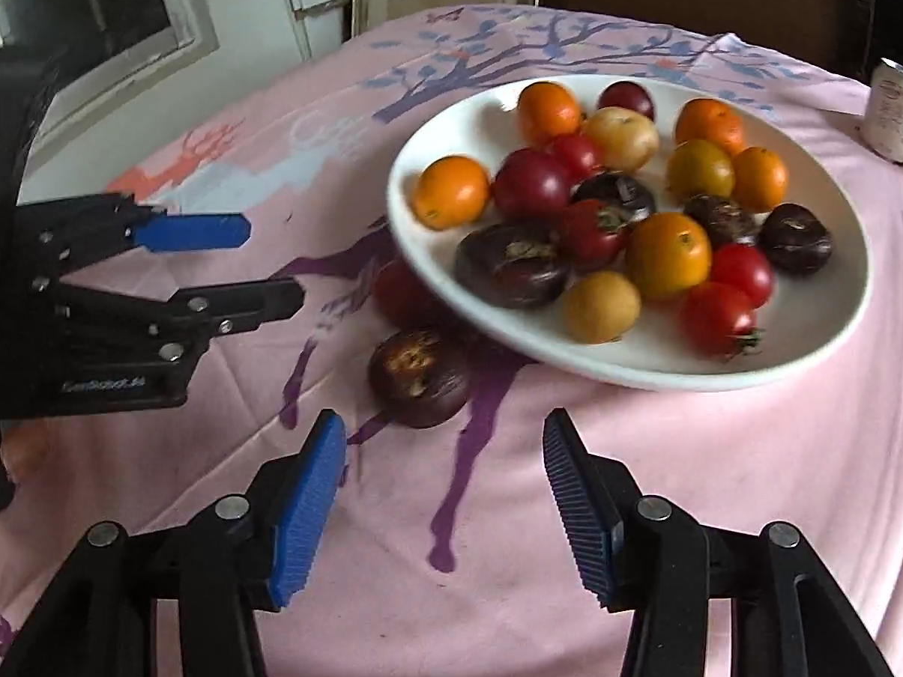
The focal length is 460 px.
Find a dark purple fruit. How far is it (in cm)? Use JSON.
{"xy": [511, 263], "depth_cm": 18.0}
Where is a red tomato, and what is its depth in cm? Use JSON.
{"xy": [740, 267], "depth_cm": 16.3}
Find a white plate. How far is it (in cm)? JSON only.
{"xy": [811, 314], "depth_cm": 15.7}
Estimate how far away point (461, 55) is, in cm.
46.1
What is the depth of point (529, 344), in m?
0.15
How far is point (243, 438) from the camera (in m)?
0.17
